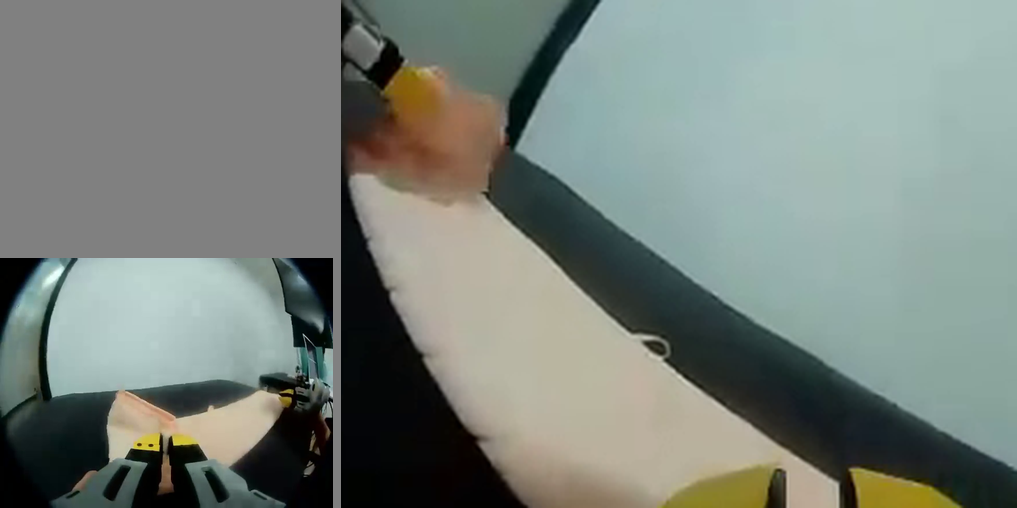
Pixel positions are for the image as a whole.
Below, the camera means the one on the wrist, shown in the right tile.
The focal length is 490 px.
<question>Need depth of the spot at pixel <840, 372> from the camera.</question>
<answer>58.2 centimetres</answer>
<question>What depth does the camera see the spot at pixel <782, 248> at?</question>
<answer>67.8 centimetres</answer>
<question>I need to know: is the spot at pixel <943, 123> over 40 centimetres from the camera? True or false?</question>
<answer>true</answer>
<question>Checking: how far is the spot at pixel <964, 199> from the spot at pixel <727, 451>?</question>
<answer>49.8 centimetres</answer>
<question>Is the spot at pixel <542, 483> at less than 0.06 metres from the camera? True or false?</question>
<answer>false</answer>
